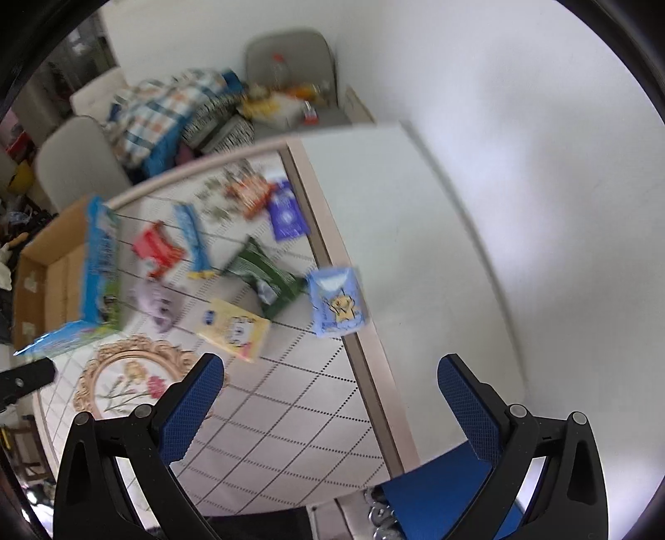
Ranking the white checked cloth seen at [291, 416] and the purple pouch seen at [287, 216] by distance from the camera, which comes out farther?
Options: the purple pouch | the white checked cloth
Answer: the purple pouch
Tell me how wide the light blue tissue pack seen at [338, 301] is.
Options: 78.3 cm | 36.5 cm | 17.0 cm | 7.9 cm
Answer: 7.9 cm
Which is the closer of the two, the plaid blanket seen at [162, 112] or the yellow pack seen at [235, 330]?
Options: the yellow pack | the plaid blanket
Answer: the yellow pack
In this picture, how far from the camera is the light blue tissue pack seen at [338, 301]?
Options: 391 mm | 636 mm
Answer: 391 mm
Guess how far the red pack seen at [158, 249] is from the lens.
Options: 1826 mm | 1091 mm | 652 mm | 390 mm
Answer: 390 mm
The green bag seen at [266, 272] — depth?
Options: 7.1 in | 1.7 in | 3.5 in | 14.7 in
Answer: 14.7 in
